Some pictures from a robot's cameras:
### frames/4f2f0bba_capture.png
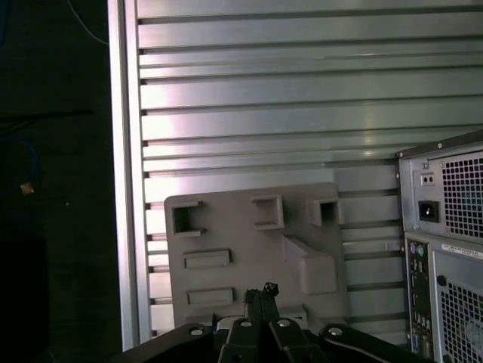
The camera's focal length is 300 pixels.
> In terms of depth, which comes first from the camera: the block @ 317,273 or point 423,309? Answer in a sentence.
Of the block @ 317,273 and point 423,309, the lower depth value goes to the block @ 317,273.
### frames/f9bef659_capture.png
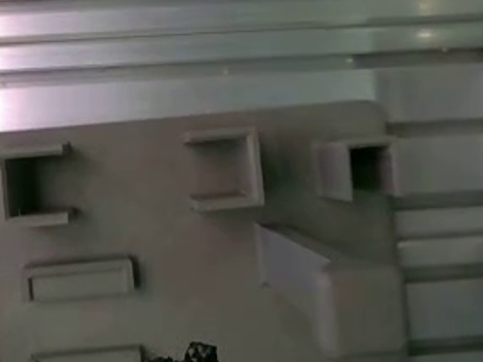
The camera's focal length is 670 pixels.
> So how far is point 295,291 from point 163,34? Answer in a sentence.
Point 295,291 and point 163,34 sit about 15.9 cm from each other.
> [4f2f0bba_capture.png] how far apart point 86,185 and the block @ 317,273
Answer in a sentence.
The vector from point 86,185 to the block @ 317,273 has a length of 119.9 cm.
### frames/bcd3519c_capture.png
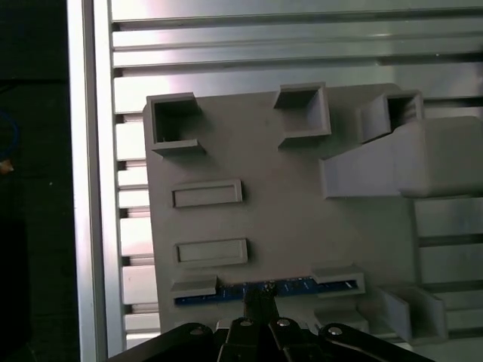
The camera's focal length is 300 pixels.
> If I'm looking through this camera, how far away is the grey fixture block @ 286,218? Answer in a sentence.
The depth of the grey fixture block @ 286,218 is 24.4 cm.
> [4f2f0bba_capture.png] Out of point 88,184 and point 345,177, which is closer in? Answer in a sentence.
For point 88,184 versus point 345,177, closer to the camera is point 345,177.
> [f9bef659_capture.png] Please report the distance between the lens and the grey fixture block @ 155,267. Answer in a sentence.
The range from the camera to the grey fixture block @ 155,267 is 35.8 cm.
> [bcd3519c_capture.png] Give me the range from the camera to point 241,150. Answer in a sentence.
Point 241,150 lies at roughly 24.5 cm from the camera.
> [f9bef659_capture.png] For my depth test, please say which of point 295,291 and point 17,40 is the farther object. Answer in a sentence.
Comparing how far point 295,291 and point 17,40 are from the camera, the farther is point 17,40.
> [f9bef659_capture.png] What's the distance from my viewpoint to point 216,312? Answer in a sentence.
Point 216,312 is at a depth of 36.5 cm.
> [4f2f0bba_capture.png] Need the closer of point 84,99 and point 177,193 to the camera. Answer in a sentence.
Comparing point 84,99 with point 177,193, the nearer to the camera is point 177,193.
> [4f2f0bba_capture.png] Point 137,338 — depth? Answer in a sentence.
Point 137,338 is at a depth of 37.6 cm.
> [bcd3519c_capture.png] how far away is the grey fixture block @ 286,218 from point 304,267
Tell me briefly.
Straight-line distance, point 304,267 to the grey fixture block @ 286,218: 4.2 cm.
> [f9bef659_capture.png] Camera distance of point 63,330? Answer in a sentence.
The distance from the camera to point 63,330 is 35.1 cm.
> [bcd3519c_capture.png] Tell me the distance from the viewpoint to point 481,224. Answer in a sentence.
The distance between the camera and point 481,224 comes out to 25.6 cm.
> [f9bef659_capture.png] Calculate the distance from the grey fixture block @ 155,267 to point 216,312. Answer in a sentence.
The real-world distance between the grey fixture block @ 155,267 and point 216,312 is approximately 4.0 cm.
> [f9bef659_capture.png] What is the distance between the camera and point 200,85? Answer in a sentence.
The distance from the camera to point 200,85 is 36.4 cm.
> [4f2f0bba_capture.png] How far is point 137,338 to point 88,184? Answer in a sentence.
The actual distance between point 137,338 and point 88,184 is close to 99.0 cm.
